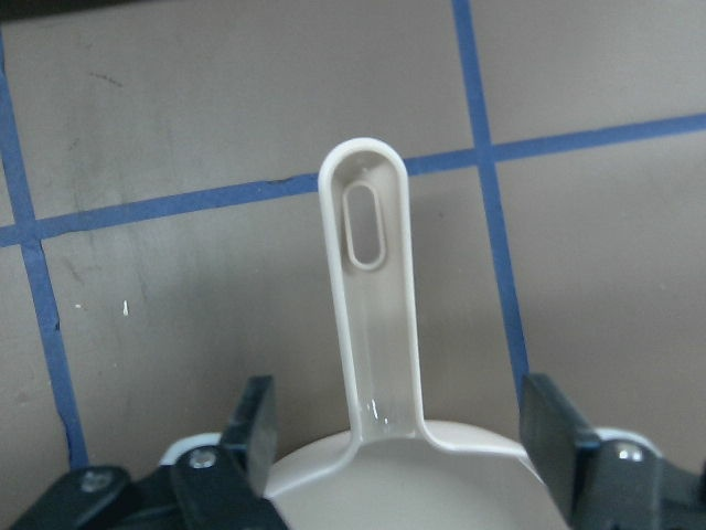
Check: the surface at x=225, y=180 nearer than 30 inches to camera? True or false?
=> True
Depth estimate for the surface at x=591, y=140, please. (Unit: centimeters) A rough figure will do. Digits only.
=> 28
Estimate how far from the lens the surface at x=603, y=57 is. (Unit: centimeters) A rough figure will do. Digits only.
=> 28
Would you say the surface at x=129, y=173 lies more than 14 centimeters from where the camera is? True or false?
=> True
